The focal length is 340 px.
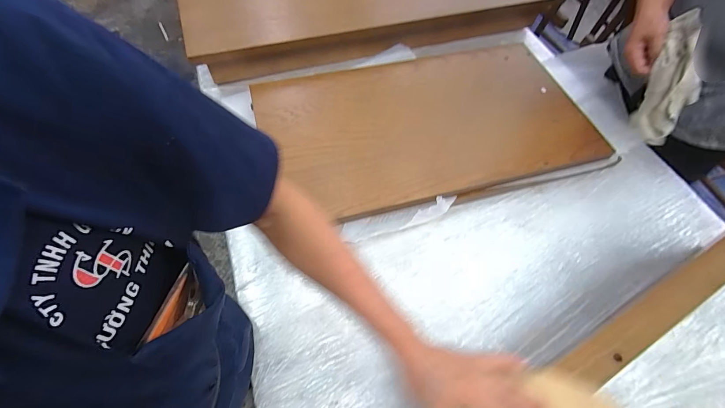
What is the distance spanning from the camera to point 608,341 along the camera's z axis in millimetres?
381

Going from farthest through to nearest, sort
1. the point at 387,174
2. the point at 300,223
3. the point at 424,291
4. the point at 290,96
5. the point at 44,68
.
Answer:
the point at 290,96
the point at 387,174
the point at 424,291
the point at 300,223
the point at 44,68

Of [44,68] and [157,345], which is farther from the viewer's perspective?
[157,345]

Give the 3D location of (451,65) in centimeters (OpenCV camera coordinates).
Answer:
(23.1, -35.9, 87.5)

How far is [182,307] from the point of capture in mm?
270

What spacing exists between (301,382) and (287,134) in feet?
1.524

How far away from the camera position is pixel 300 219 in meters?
0.361

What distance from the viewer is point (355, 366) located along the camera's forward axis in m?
0.537

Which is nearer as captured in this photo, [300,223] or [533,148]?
[300,223]

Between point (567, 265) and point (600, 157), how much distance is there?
27.5cm

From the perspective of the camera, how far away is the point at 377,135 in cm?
72.4

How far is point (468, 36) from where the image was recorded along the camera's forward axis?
3.342 ft

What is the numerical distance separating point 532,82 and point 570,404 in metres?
0.754

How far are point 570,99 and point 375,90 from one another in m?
0.485

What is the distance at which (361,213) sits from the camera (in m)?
0.630

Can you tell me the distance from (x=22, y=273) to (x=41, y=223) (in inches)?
0.91

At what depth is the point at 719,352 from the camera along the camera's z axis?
578 mm

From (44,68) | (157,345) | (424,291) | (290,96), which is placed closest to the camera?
(44,68)

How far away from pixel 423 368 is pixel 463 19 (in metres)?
0.890

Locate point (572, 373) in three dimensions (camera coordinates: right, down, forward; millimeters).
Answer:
(223, 179, 358)

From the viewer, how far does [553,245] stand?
2.196ft

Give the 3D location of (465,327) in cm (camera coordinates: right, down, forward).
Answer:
(17.5, 20.9, 57.4)

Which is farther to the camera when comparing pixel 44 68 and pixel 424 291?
pixel 424 291
